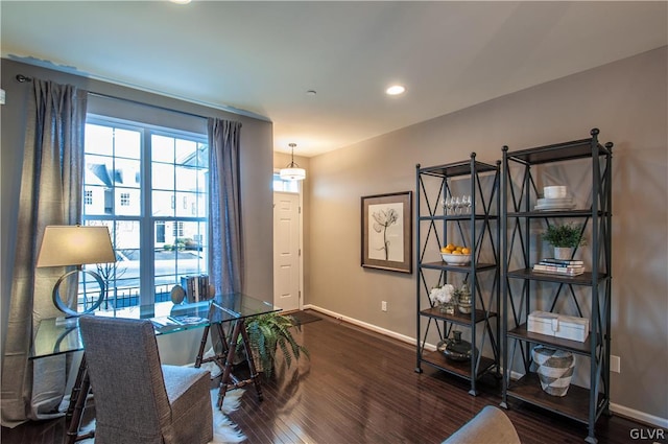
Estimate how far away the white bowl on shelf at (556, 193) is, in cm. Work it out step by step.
Edge pixels: (543, 192), (567, 192)
Real size ≈ 18.4 cm
Size in pixels = 567 - 543 = 24 px
Focal length ≈ 320 px
Distance from the camera = focal length * real size / size in pixels = 320 * 18.4 / 24 = 245.3 cm
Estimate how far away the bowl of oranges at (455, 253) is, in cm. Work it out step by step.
Edge pixels: (440, 254), (471, 254)
Real size ≈ 28.3 cm
Size in pixels = 471 - 440 = 31 px
Distance from the camera = focal length * real size / size in pixels = 320 * 28.3 / 31 = 292.1 cm
